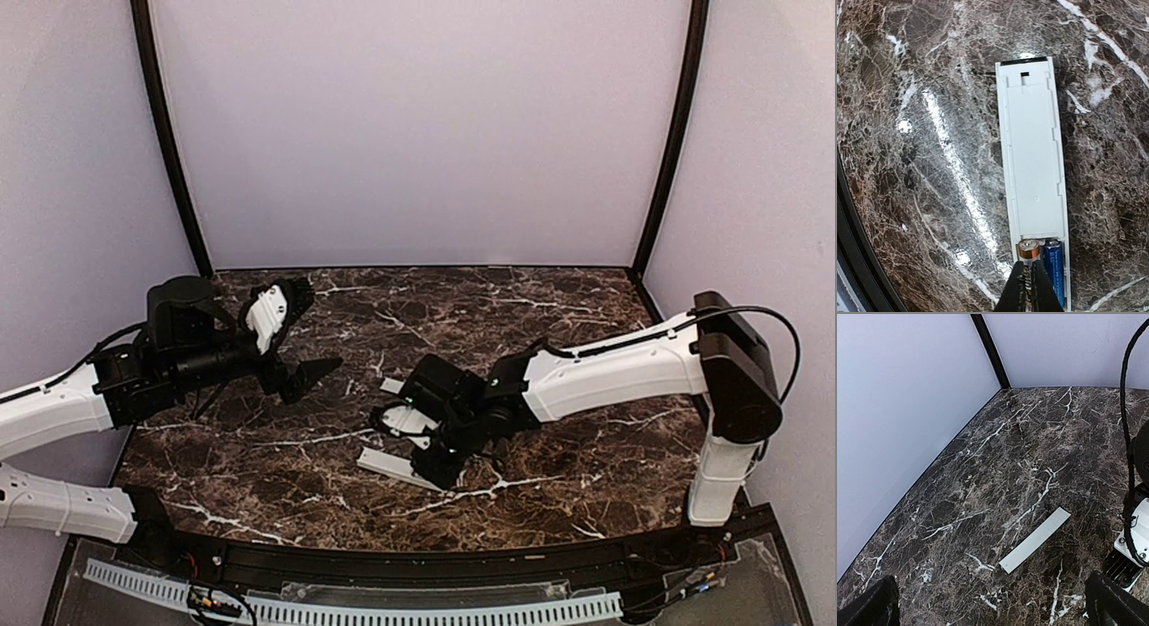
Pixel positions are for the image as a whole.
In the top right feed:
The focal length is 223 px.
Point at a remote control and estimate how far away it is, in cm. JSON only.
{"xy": [1032, 150], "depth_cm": 10.4}
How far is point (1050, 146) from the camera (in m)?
0.10
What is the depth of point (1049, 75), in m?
0.10
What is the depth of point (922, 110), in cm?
13.2
